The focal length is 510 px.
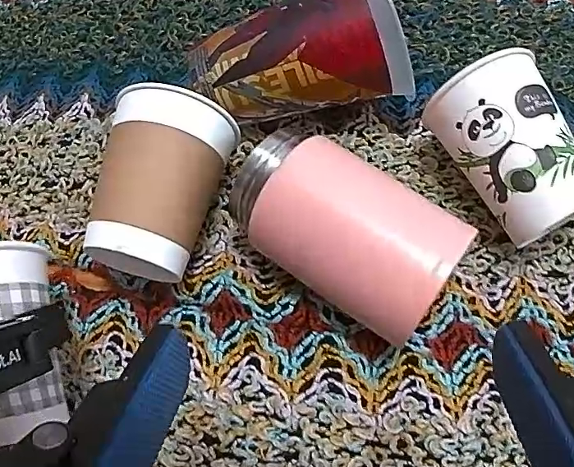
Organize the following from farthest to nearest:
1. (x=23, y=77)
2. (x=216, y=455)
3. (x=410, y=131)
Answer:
(x=23, y=77)
(x=410, y=131)
(x=216, y=455)

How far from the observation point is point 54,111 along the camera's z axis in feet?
1.086

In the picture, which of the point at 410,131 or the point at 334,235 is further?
the point at 410,131

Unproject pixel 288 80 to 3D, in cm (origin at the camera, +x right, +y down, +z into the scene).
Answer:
(0.0, -7.8, 25.4)

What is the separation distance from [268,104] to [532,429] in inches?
8.54

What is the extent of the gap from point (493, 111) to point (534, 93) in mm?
24

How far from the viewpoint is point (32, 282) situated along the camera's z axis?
20.6 centimetres

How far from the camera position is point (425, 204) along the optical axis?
211 millimetres

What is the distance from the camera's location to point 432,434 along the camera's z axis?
22.4 cm

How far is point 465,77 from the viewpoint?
223 mm

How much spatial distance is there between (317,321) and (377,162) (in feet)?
0.322

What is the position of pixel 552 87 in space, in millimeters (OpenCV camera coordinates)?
(172, -94, 289)

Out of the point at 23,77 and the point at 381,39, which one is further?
the point at 23,77

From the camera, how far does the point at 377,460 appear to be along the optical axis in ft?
0.733

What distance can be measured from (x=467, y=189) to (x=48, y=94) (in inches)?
11.78

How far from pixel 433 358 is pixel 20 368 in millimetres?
184

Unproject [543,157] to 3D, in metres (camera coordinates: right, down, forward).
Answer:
(0.117, -0.034, 0.209)

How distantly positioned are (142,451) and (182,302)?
0.170 metres

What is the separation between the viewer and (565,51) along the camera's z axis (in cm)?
29.9

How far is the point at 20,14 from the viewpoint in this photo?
0.379 m

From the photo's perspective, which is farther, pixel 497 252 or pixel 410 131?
pixel 410 131

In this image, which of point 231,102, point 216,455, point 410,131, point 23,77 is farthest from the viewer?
point 23,77

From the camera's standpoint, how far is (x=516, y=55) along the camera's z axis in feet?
0.718
